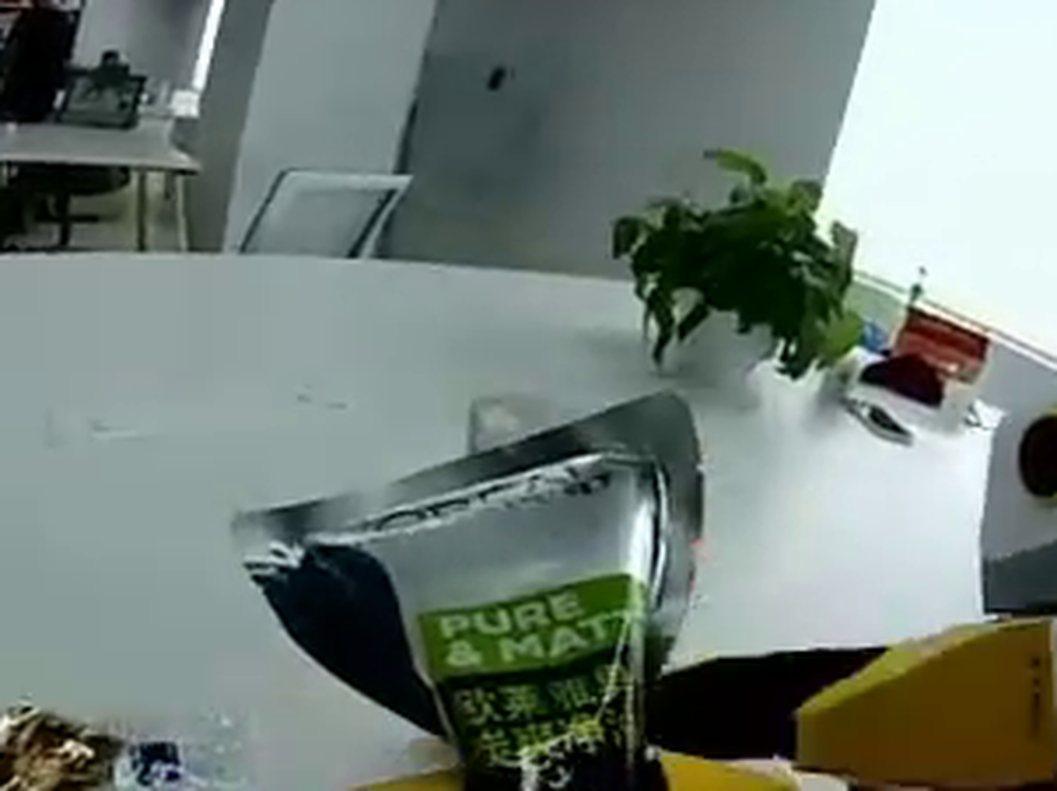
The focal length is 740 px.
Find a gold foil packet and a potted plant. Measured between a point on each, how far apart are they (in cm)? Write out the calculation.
Gold foil packet: at (40, 768), depth ≈ 23.9 cm
Potted plant: at (740, 278), depth ≈ 98.7 cm
Offset in the image plane ≈ 58.9 cm
Depth offset = 98.7 - 23.9 = 74.8 cm
Distance = sqrt(offset in the image plane^2 + depth offset^2) = sqrt(58.9^2 + 74.8^2) = 95.2 cm
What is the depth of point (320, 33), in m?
2.511
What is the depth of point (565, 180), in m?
3.175
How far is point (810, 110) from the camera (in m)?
2.432
